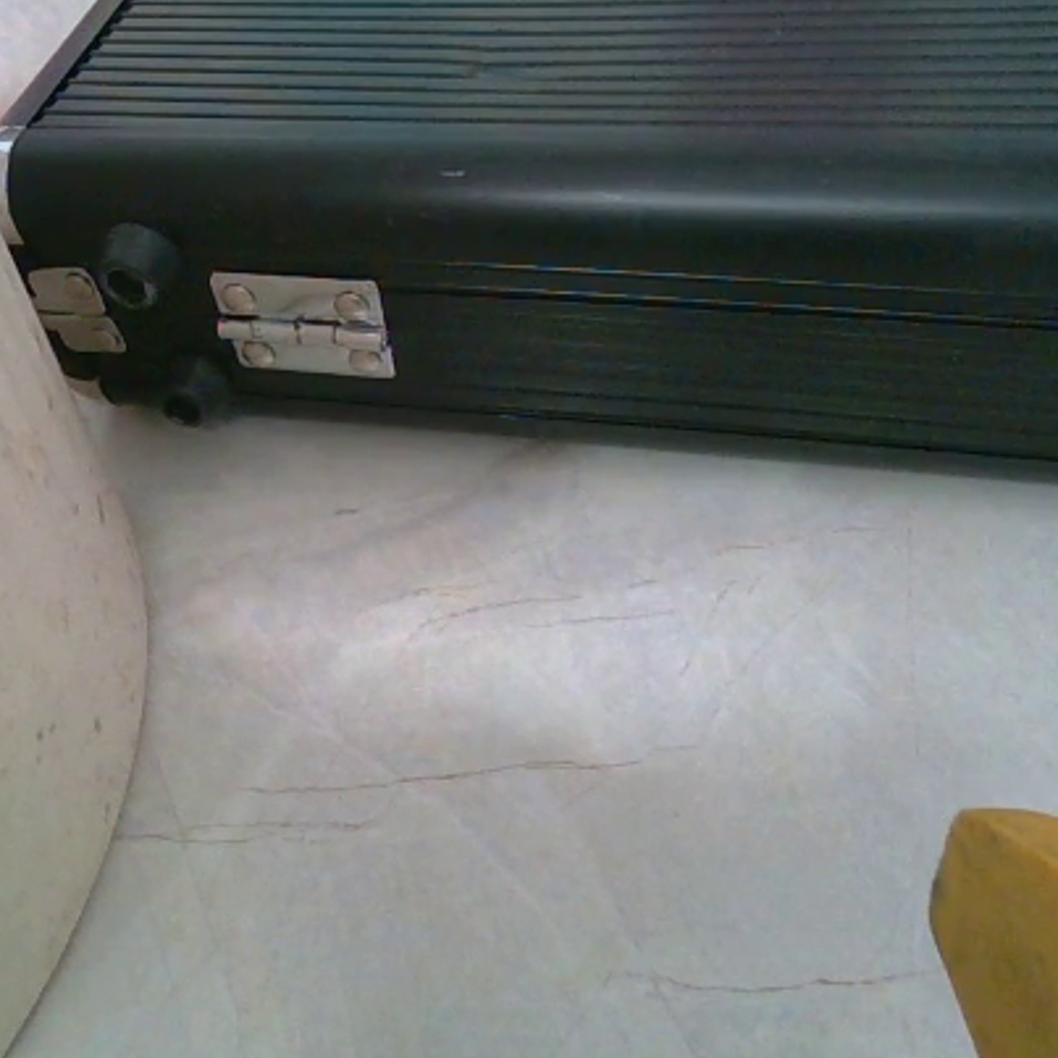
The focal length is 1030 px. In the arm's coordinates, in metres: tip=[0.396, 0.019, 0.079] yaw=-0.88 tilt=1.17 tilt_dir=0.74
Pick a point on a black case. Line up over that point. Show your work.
Black case: pixel (683, 119)
Spot straight below the gripper: (477, 1047)
Gap right in the picture ≈ 0.044 m
Gap up in the picture ≈ 0.117 m
Picture right, in the arm's axes = (cos(yaw), sin(yaw)) = (cos(-0.88), sin(-0.88)) = (0.637, -0.771)
Picture up, in the arm's axes = (-sin(yaw), cos(yaw)) = (0.771, 0.637)
Move = gap right · picture right + gap up · picture up = 0.044 · (0.637, -0.771) + 0.117 · (0.771, 0.637) = (0.118, 0.041) m
Goal = tip + move = (0.396, 0.019) + (0.118, 0.041) = (0.514, 0.060) m
Length of the move = √(0.118² + 0.041²) = 0.125 m
Lined up already (within 0.02 m)? 0.125 ≥ 0.02, so no
